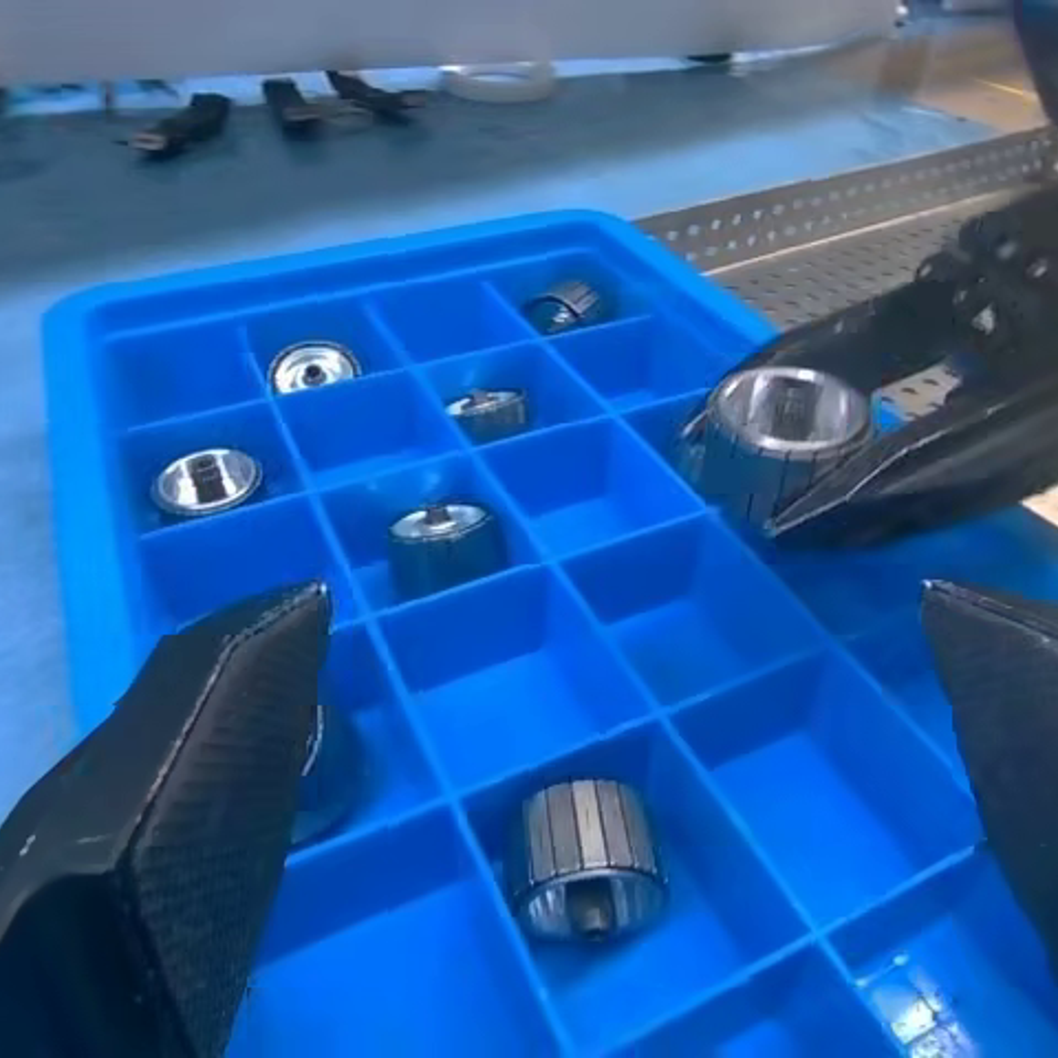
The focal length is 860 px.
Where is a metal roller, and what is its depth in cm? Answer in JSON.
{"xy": [585, 876], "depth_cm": 18.3}
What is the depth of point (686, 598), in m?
0.27
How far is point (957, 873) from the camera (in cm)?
18.3
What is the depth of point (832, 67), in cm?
81.1
